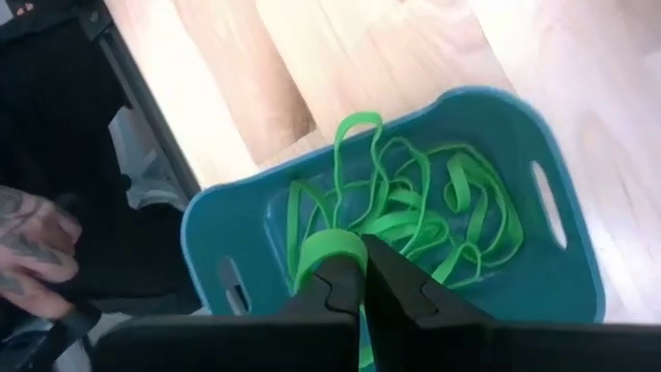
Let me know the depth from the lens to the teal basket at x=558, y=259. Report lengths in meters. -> Estimated at 0.129 m.
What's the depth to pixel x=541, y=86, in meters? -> It's 0.151 m away.
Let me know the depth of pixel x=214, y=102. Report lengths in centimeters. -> About 20.5 cm.
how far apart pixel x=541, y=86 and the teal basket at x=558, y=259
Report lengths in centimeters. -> About 7.8 cm, straight-line.
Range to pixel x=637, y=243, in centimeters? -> I'd say 14.9 cm.
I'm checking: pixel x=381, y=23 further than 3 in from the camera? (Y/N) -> Y
